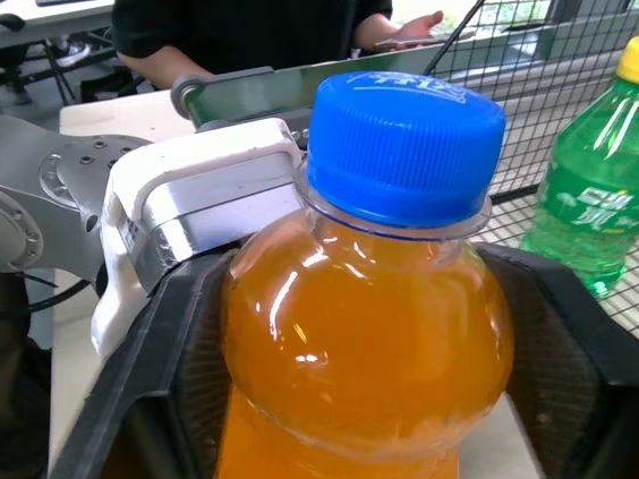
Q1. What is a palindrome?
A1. A palindrome is a word or phrase that reads the same forwards and backwards.

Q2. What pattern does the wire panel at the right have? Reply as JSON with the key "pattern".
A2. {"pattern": "grid"}

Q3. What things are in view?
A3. Two drink bottles, robot arm, gripper fingers, wire mesh, table, person

Q4. How far does the spot at (x=450, y=100) sit from the blue cap at (x=402, y=144), in cm? Digits only.
A4. 1.4

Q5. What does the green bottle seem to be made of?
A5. It seems to be made of clear green plastic.

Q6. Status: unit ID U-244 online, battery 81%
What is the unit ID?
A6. U-244

